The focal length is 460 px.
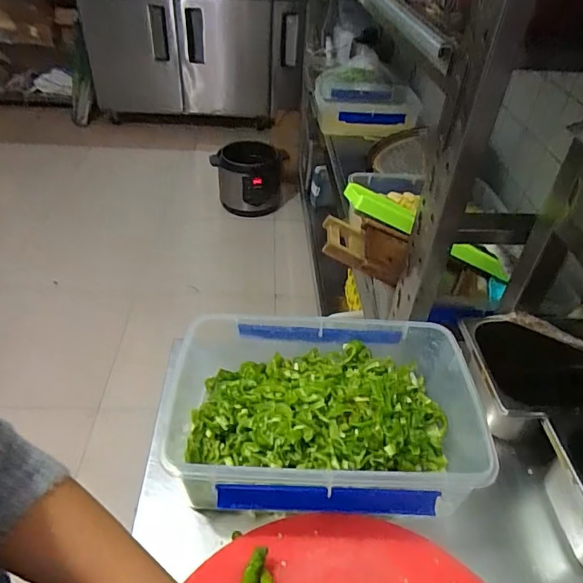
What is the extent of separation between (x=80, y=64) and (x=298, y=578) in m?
2.640

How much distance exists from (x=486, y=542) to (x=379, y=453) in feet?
0.562

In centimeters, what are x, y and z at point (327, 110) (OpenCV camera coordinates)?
(11.1, -55.5, 142.0)

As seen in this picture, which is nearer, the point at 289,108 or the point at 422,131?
the point at 422,131

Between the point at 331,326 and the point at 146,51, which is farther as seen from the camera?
the point at 146,51

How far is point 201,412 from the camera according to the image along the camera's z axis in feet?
1.951

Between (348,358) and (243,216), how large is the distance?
5.138 ft

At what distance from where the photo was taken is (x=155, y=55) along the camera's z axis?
7.834ft

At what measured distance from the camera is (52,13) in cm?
215.2

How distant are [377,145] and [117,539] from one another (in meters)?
1.311

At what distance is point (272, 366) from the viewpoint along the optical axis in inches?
25.62

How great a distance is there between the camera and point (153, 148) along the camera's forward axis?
2415 millimetres

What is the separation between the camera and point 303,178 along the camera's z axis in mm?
2051

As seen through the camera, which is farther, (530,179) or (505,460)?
(530,179)

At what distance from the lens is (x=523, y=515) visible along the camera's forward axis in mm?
575

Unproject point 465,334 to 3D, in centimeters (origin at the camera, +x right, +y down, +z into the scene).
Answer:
(24.5, 6.1, 65.2)

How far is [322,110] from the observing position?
1.407 m

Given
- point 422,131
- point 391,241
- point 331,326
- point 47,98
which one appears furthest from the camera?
point 47,98

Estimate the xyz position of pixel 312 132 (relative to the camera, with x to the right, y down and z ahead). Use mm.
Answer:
(87, -643, 1872)

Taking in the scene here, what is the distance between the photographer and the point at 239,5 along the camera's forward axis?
221.0cm

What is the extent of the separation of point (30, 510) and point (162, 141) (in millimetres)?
2339

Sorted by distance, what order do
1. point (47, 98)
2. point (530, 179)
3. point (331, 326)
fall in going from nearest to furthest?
1. point (331, 326)
2. point (530, 179)
3. point (47, 98)

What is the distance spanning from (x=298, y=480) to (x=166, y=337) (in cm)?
156.0
